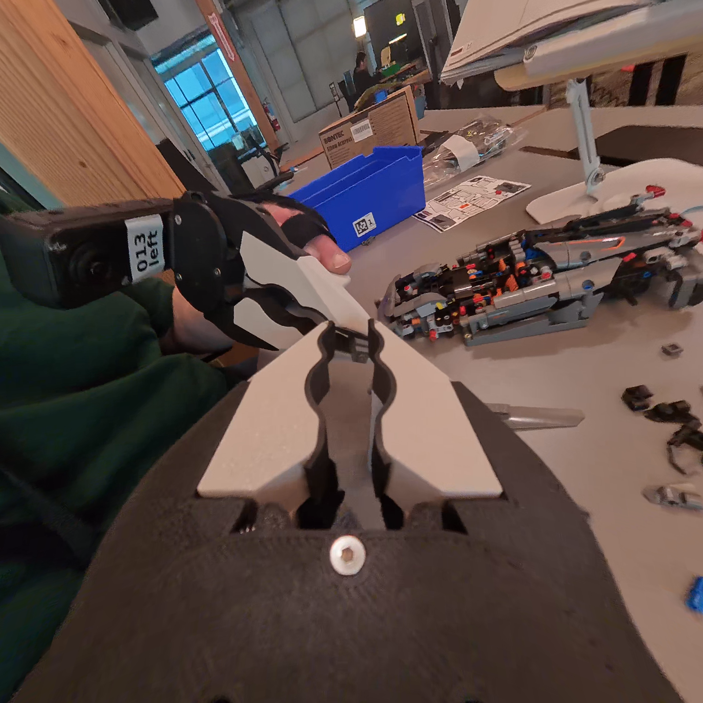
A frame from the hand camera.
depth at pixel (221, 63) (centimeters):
495.7
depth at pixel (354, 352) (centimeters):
16.9
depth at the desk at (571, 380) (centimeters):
23.3
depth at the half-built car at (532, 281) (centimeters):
25.9
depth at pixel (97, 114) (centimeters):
52.7
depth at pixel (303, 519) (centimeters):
23.6
